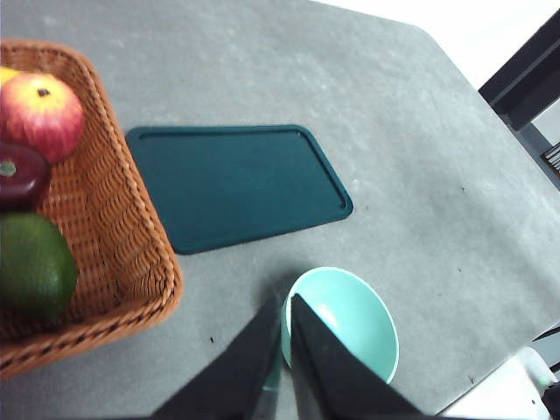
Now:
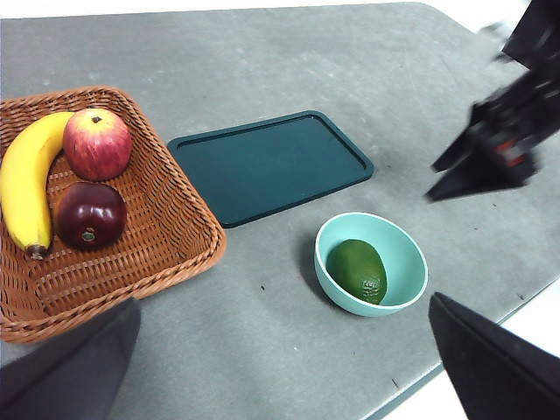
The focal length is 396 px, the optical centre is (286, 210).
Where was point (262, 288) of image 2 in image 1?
[212, 340]
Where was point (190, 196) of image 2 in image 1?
[147, 220]
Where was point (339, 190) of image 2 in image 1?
[313, 227]
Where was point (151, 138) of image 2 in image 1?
[111, 130]
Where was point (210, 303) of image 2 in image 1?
[145, 354]
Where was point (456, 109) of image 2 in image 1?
[437, 155]
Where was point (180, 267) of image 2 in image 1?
[120, 321]
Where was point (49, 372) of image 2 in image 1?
on the gripper
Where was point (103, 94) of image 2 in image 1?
[59, 55]
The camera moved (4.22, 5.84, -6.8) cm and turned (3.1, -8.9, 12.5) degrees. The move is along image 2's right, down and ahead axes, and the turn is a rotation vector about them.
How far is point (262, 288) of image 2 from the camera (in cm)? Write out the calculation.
Same point in image 1: (212, 340)
Lens distortion: small
Corrected for the turn = (212, 340) rotated by (-3.1, 8.9, -12.5) degrees = (305, 369)
Disparity in y = 369 - 288 = 81 px
Pixels from centre = 369 - 210 = 159 px
Depth = (focal length · move down - pixels from centre · move ahead) / disparity = (396 · 5.84 - 159 · (-6.8)) / 81 = (2312.64 - (-1081.2)) / 81 = 3393.84 / 81 = 41.9 cm
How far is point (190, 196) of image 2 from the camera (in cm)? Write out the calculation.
Same point in image 1: (147, 220)
Lens distortion: small
Corrected for the turn = (147, 220) rotated by (-3.1, 8.9, -12.5) degrees = (220, 263)
Disparity in y = 263 - 196 = 67 px
Pixels from centre = 263 - 210 = 53 px
Depth = (focal length · move down - pixels from centre · move ahead) / disparity = (396 · 5.84 - 53 · (-6.8)) / 67 = (2312.64 - (-360.4)) / 67 = 2673.04 / 67 = 39.9 cm
